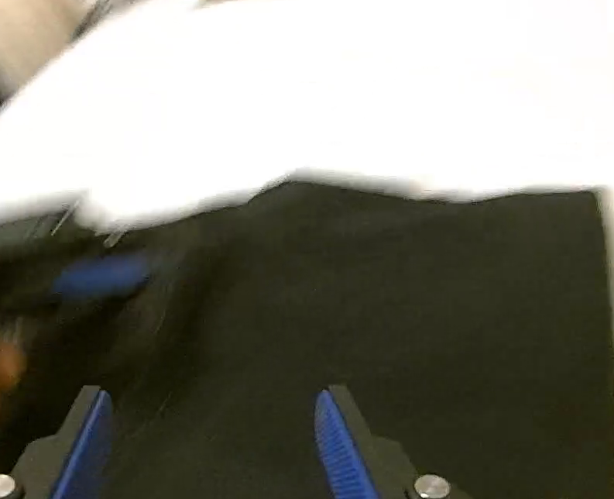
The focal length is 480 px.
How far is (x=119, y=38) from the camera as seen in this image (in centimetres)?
109.5

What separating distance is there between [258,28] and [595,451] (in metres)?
0.704

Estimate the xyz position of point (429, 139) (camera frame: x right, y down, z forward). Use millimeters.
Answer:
(96, -83, 351)

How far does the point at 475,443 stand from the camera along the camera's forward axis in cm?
18.5

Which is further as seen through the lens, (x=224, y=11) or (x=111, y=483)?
(x=224, y=11)

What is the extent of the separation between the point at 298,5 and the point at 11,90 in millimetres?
1722

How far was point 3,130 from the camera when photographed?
94.6cm

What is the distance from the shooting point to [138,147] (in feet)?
1.740

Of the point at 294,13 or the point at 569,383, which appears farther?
the point at 294,13

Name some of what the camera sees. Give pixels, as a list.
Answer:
- pants (403, 353)

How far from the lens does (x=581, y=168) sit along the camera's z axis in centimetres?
27.8

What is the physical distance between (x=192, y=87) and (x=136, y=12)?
3.198ft

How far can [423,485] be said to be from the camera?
0.084 m

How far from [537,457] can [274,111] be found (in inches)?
15.58

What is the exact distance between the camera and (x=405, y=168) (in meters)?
0.338

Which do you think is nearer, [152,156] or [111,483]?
[111,483]

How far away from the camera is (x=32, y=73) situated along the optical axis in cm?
185.1

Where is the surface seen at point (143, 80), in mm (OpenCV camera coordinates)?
(-259, -282, 719)
